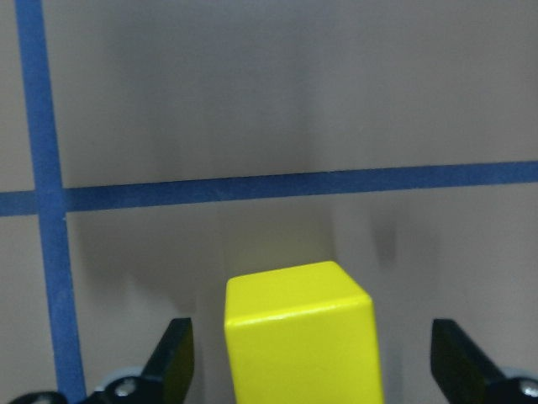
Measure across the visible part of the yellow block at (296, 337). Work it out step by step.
True size ≈ 5.1 cm
Endpoints: (226, 344), (376, 330)
Size in the image = sqrt((376 - 226)^2 + (344 - 330)^2) = 151 px
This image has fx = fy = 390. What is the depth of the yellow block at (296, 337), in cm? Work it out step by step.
Depth = focal length * true size / size in the image = 390 * 5.1 / 151 = 13.2 cm
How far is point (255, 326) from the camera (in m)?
0.13
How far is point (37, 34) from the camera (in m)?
0.16
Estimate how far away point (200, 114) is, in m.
0.17
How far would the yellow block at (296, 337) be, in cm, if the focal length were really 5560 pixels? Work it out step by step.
Depth = focal length * true size / size in the image = 5560 * 5.1 / 151 = 187.8 cm
